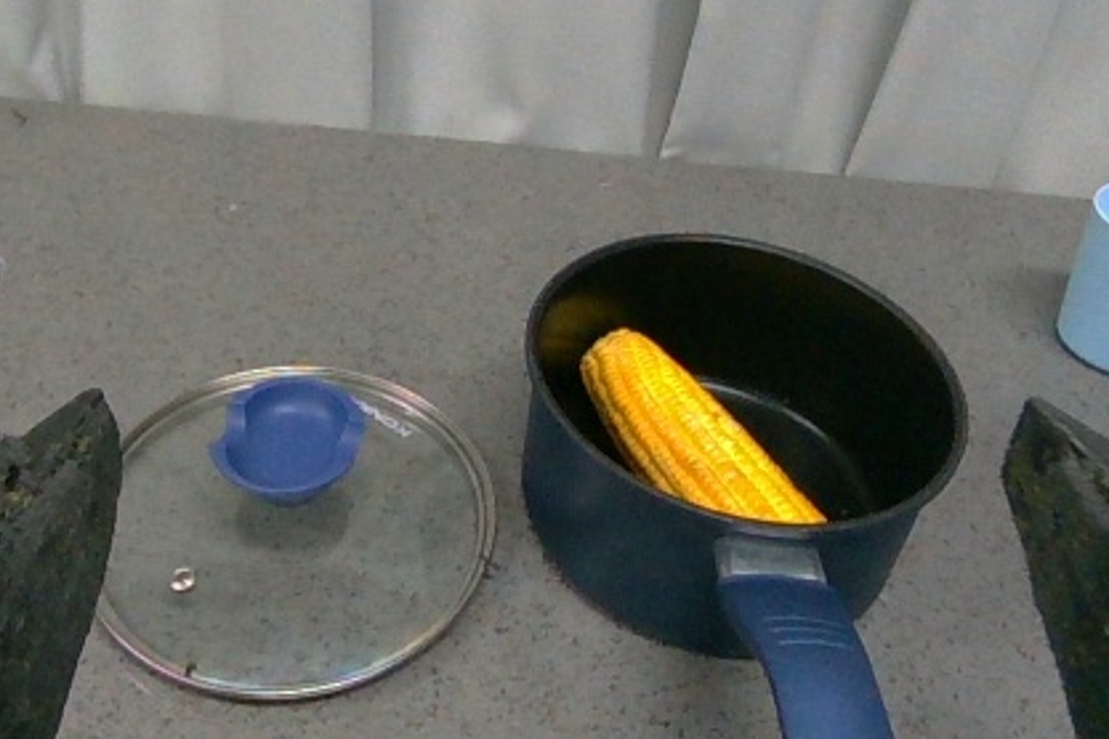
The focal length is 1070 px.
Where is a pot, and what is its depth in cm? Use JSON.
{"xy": [839, 381], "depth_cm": 47.4}
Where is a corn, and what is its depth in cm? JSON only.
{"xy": [684, 445], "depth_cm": 40.9}
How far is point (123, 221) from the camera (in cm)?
62.2
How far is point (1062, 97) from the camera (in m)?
0.68
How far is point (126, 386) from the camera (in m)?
0.51
